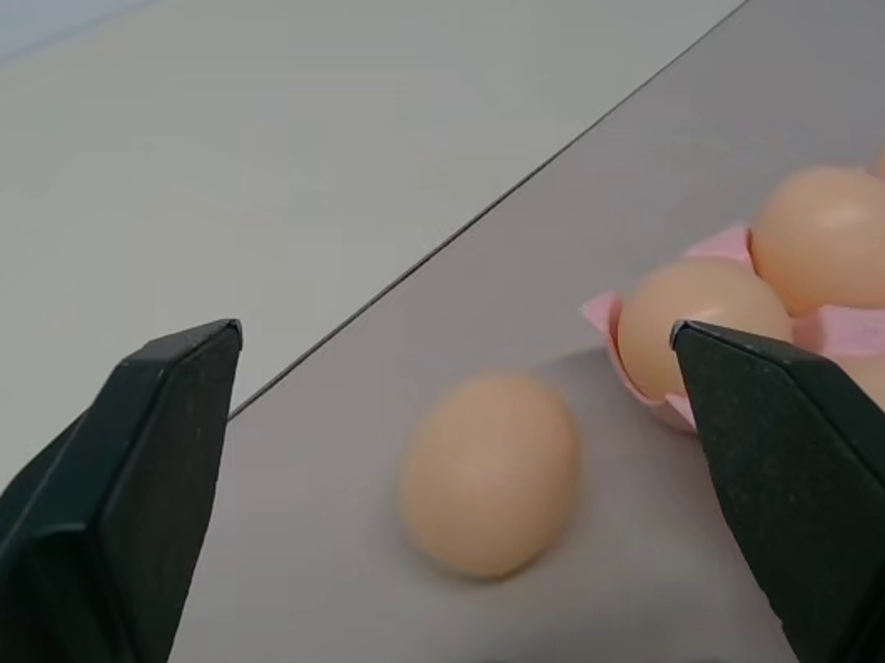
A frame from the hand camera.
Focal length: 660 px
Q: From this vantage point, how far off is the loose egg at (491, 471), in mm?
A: 134 millimeters
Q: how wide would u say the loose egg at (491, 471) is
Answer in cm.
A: 3.9 centimeters
